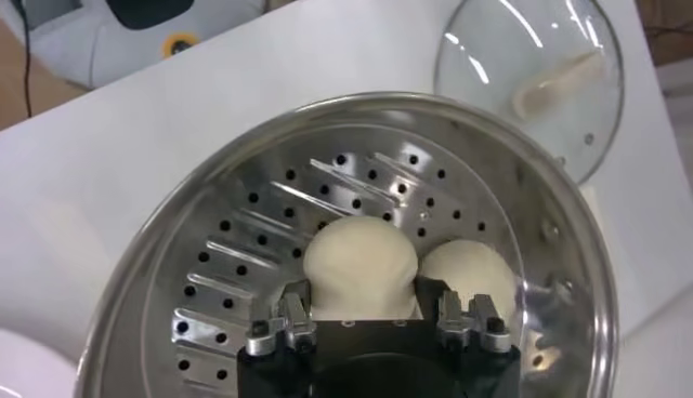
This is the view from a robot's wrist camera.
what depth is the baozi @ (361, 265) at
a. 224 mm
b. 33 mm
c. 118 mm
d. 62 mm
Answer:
a. 224 mm
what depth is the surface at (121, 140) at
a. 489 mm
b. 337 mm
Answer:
b. 337 mm
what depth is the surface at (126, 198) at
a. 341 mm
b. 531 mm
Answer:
a. 341 mm
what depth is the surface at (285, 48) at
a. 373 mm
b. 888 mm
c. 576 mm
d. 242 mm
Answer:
a. 373 mm
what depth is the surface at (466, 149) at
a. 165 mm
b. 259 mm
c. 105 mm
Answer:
b. 259 mm
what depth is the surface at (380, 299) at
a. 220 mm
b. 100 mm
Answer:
a. 220 mm
